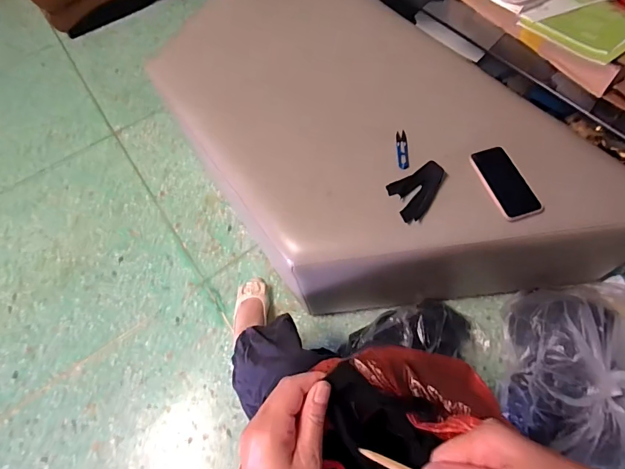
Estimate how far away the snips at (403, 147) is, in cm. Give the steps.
Edges: (400, 131), (404, 170)
True size across the line of sight ≈ 8.1 cm
Apparent size = √((404 - 400)² + (170 - 131)²) = 39 px
Focal length ≈ 380 px
Distance = focal length · true size / apparent size = 380 · 8.1 / 39 = 78.9 cm
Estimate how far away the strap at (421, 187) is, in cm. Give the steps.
Edges: (389, 196), (441, 167)
True size across the line of sight ≈ 11.4 cm
Apparent size = √((441 - 389)² + (196 - 167)²) = 60 px
Distance = focal length · true size / apparent size = 380 · 11.4 / 60 = 72.2 cm
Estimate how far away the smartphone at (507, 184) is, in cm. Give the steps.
Edges: (482, 150), (527, 217)
True size across the line of sight ≈ 15.7 cm
Apparent size = √((527 - 482)² + (217 - 150)²) = 81 px
Distance = focal length · true size / apparent size = 380 · 15.7 / 81 = 73.7 cm
